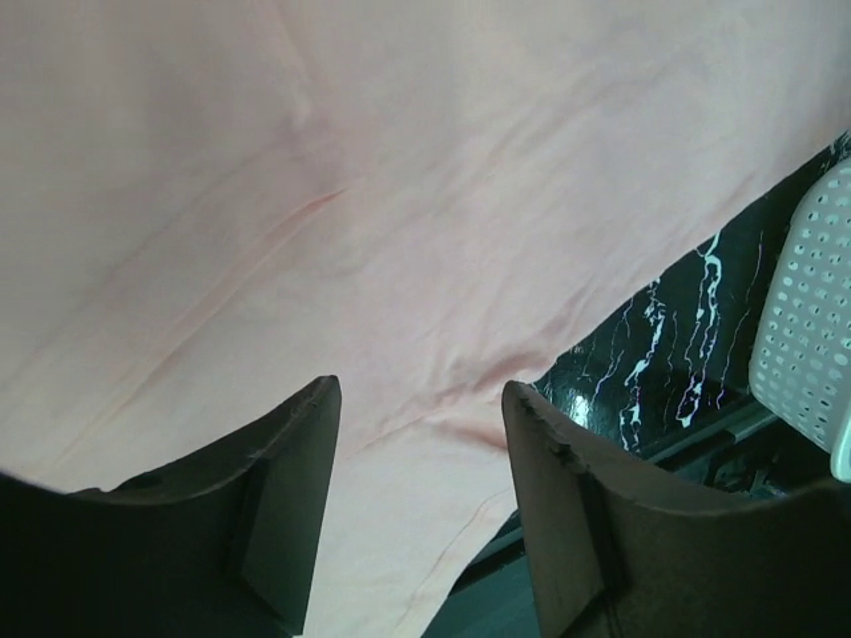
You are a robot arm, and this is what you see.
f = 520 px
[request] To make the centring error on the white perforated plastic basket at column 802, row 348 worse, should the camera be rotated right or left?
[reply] Left
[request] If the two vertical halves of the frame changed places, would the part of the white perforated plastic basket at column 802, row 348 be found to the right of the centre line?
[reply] No
